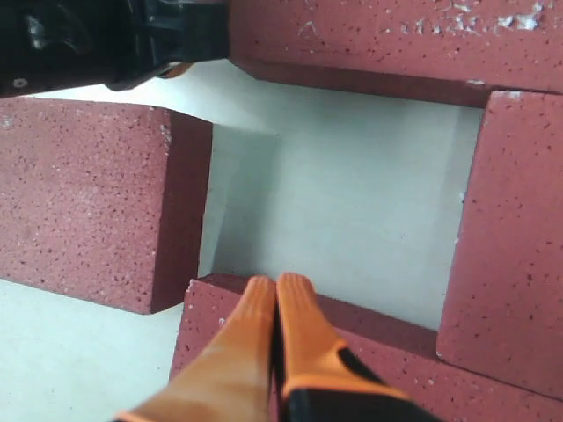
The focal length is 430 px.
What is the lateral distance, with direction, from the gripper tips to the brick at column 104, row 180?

Left: 10.1 centimeters

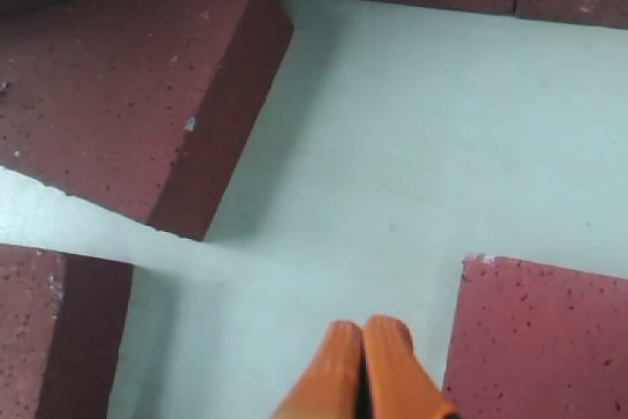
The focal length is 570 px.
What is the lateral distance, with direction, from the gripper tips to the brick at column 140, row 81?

Left: 9.6 centimeters

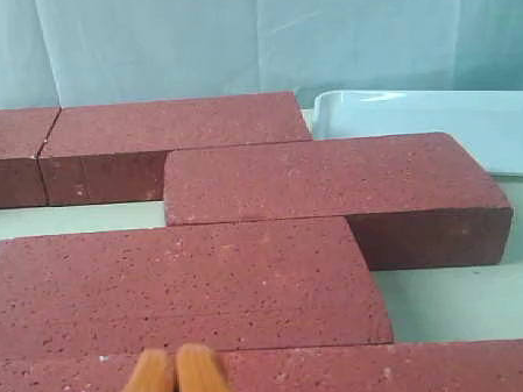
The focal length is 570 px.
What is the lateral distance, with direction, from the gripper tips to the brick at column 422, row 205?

Right: 16.6 centimeters

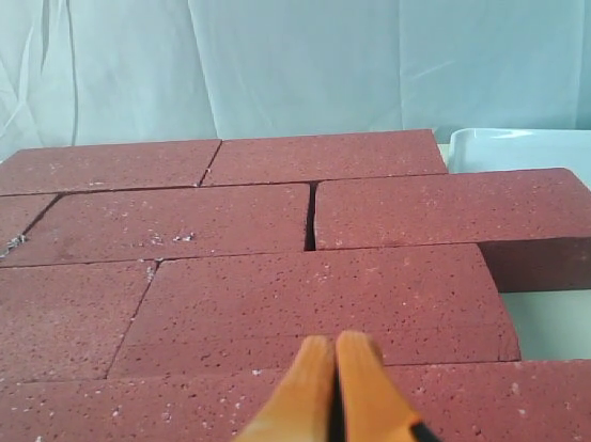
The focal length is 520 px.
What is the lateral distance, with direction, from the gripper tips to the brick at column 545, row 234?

Right: 15.8 centimeters

